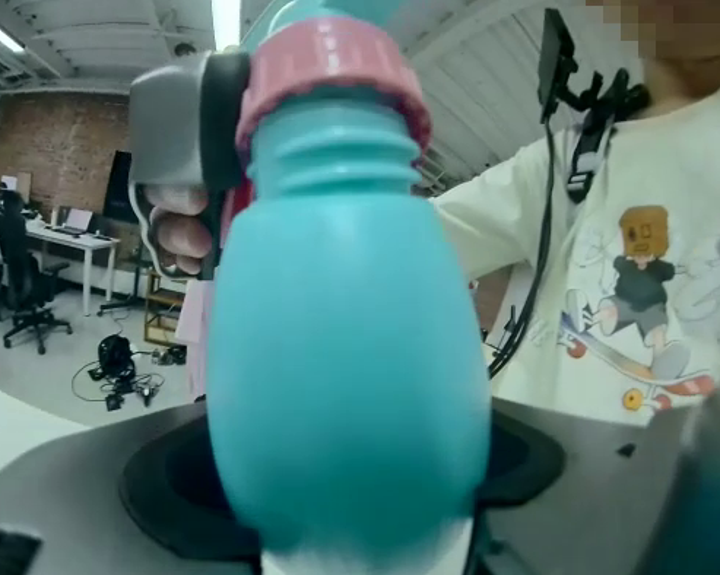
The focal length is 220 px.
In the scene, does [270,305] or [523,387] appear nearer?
[270,305]

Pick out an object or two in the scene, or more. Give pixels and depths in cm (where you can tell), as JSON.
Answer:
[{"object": "pink collar", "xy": [330, 76]}, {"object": "bottle", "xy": [345, 383], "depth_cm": 4.5}]

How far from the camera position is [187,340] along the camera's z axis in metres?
0.91

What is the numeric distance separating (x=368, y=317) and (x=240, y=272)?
35 mm

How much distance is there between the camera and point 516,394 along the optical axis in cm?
16.4

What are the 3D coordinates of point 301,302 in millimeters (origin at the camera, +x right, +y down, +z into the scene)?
(-13, 3, 48)

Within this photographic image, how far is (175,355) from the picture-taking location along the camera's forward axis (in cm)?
153.1

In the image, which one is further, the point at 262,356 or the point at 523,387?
the point at 523,387

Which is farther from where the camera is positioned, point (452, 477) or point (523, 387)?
point (523, 387)

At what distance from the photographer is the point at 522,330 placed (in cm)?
19.2

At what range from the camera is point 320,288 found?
0.05 meters

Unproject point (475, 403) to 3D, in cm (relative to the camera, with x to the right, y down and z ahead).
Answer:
(3.3, 3.3, 5.5)

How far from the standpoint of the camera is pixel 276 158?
0.06 metres

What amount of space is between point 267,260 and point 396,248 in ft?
0.10

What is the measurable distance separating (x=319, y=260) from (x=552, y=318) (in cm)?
21.5

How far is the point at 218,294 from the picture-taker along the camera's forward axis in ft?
0.18

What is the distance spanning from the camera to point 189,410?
0.06m

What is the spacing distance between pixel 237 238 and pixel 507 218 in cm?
31.9
